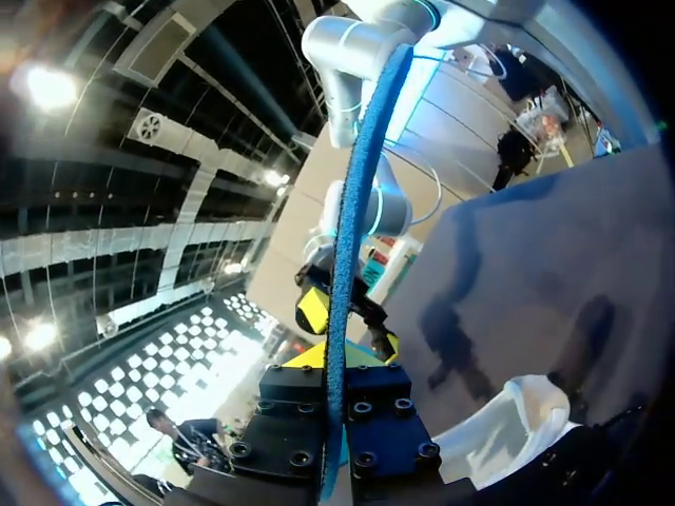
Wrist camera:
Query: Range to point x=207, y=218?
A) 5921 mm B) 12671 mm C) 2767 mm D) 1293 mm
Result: A)
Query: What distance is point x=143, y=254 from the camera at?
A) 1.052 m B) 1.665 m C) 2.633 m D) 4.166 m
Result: D)
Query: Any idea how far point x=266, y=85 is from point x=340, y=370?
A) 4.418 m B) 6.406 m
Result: B)
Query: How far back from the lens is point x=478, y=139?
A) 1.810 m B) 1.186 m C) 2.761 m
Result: A)
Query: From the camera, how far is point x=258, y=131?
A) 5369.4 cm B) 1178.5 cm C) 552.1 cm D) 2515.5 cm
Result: C)
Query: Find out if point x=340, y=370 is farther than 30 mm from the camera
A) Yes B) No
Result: A)
